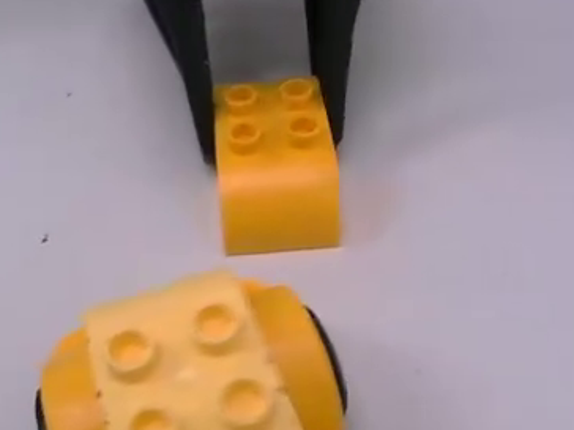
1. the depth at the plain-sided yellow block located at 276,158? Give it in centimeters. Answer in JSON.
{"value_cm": 16.7}
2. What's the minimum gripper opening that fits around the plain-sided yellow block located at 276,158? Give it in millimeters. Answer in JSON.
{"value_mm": 32}
